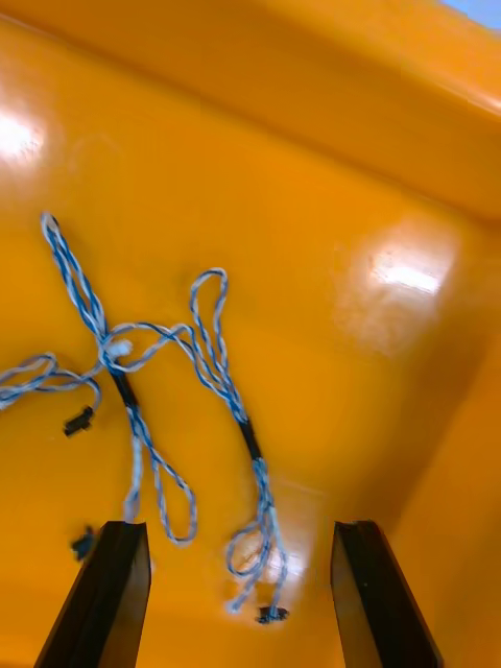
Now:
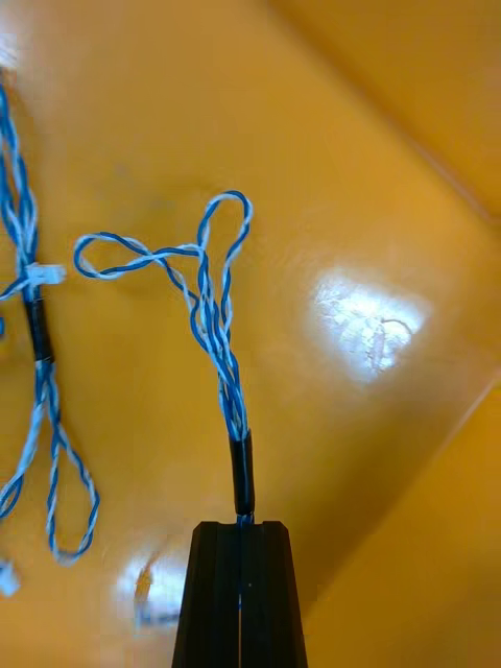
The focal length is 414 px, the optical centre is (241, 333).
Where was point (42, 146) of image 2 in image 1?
[94, 263]
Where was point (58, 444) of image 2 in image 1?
[156, 462]
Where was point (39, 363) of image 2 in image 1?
[128, 408]
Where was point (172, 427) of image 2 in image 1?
[234, 433]
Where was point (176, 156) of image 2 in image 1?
[185, 240]
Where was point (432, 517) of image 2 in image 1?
[462, 462]
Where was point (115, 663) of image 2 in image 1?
[238, 616]
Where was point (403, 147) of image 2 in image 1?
[355, 178]
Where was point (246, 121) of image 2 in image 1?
[228, 200]
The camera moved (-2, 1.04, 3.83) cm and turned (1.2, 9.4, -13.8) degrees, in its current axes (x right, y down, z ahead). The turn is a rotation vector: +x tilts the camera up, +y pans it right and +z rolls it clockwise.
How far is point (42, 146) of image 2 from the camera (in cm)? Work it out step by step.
Same point in image 1: (94, 263)
Lens distortion: small
With the camera's turn undone = (94, 263) rotated by (-1.2, -9.4, 13.8) degrees = (36, 223)
Disparity in y = 223 − 146 = 77 px
Pixels from centre = 223 − 333 = -110 px
Depth = (focal length × move down − pixels from centre × move ahead) ÷ disparity = (414 × 1.04 − (-110) × 3.83) ÷ 77 = (430.56 − (-421.3)) ÷ 77 = 851.86 ÷ 77 = 11.1 cm
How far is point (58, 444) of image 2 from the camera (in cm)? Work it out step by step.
Same point in image 1: (156, 462)
Lens distortion: small
With the camera's turn undone = (156, 462) rotated by (-1.2, -9.4, 13.8) degrees = (50, 445)
Disparity in x = 50 − 58 = -8 px, too small to triangulate
Estimated depth ≈ 12.7 cm
